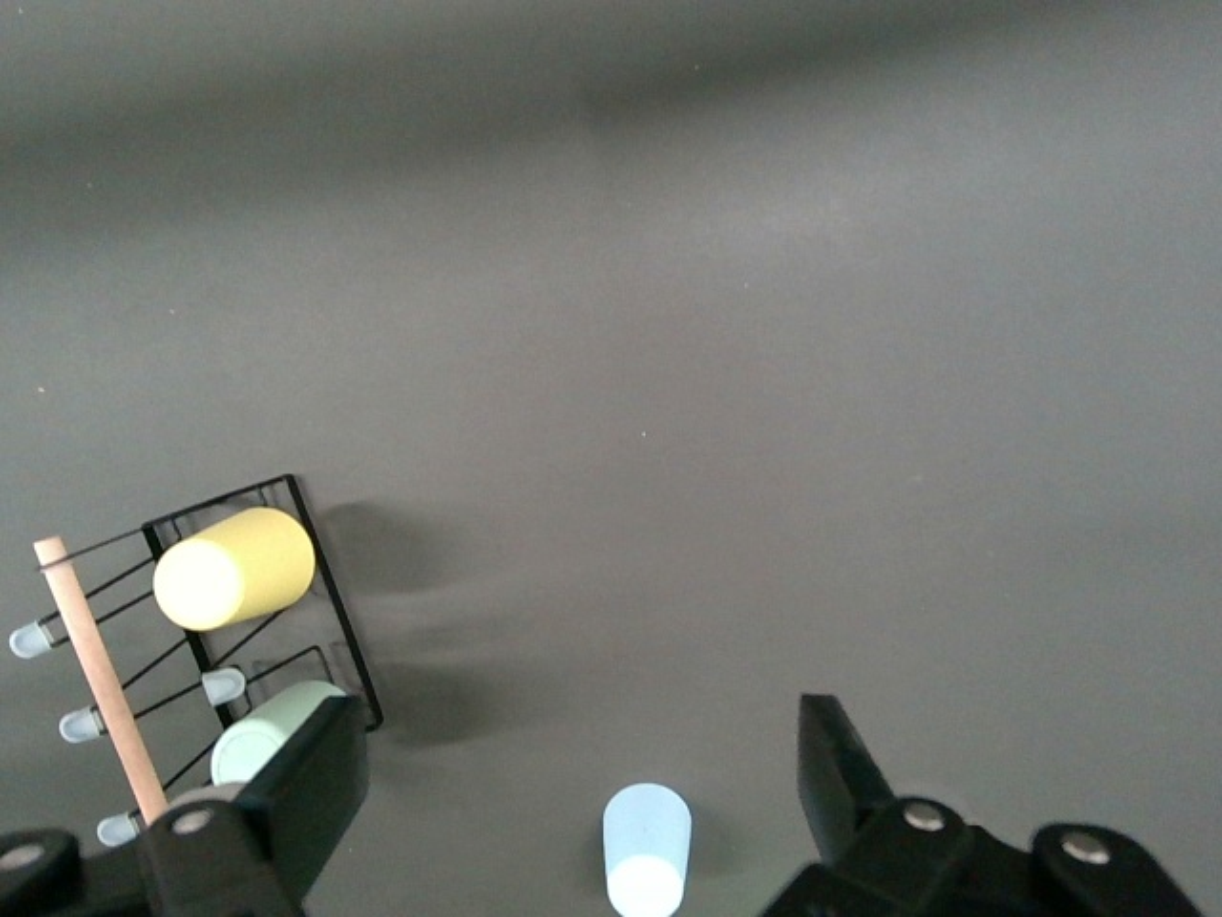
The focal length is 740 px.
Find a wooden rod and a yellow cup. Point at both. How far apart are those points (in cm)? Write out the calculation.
Wooden rod: at (62, 577), depth: about 43.8 cm
Yellow cup: at (239, 572), depth: about 46.2 cm
Offset in the image plane: about 9.5 cm
Depth offset = 46.2 - 43.8 = 2.4 cm
Distance = sqrt(offset in the image plane^2 + depth offset^2) = sqrt(9.5^2 + 2.4^2) = 9.8 cm
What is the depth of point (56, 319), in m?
0.588
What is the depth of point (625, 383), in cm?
57.8
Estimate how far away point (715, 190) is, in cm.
55.2
